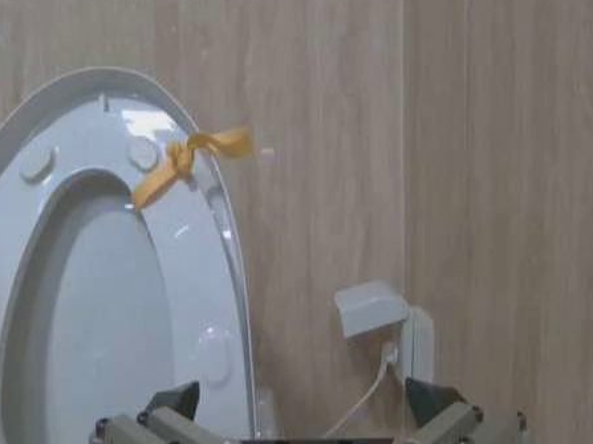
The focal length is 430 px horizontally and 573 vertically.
the spot at pixel column 426, row 57 distance to camera = 659 millimeters
the spot at pixel column 461, row 73 distance to camera = 552 millimeters
the spot at pixel column 401, row 167 distance to camera = 755 millimeters
